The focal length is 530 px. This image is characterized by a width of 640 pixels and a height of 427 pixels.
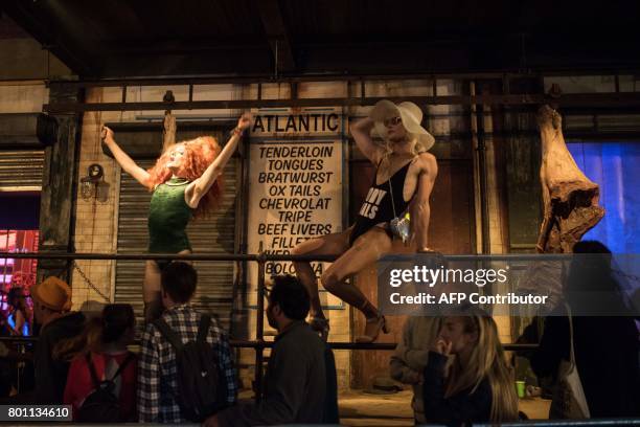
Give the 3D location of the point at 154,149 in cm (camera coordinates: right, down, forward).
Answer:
(-214, -83, 688)

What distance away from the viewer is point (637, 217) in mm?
6520

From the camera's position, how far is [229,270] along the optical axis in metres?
6.62

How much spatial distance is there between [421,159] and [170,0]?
12.3ft

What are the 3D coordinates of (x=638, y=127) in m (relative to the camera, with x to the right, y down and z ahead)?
(3.92, -1.06, 6.56)

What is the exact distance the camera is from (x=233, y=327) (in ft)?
21.3

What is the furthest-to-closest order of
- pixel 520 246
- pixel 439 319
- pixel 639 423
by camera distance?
pixel 520 246, pixel 439 319, pixel 639 423

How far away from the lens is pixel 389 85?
268 inches

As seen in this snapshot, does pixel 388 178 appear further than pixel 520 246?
No

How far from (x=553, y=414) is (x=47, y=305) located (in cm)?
308

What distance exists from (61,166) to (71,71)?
1.27 metres

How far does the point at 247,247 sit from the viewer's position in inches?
260

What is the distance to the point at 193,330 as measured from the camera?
2.70m

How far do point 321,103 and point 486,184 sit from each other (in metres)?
2.29

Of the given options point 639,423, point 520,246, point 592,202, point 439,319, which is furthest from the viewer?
point 520,246

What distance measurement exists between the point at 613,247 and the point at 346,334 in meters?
3.42

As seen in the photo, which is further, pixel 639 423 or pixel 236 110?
pixel 236 110

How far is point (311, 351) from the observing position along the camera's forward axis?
263 centimetres

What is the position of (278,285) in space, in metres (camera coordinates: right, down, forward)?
(-0.22, 0.38, 2.80)

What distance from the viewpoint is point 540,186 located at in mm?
6438

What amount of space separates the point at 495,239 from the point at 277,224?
266cm

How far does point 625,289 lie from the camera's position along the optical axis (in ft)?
10.2

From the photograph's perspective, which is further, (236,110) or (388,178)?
(236,110)
